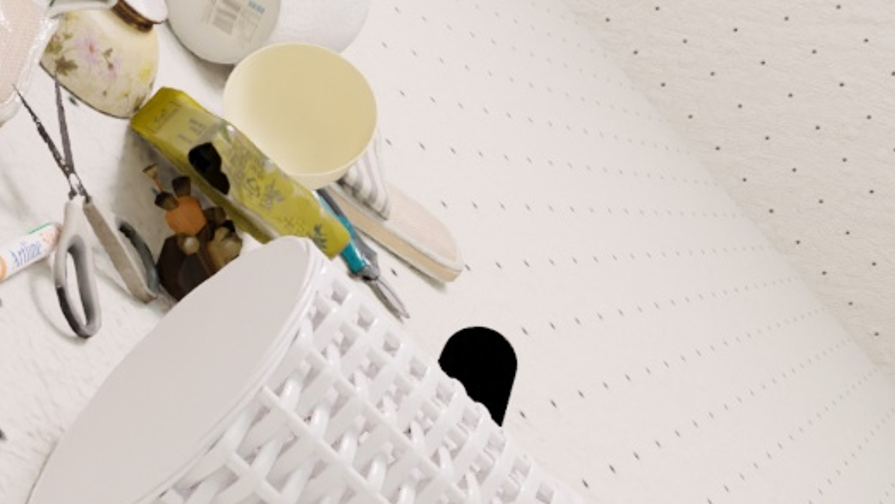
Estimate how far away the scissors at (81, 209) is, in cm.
89.9
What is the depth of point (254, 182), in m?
1.006
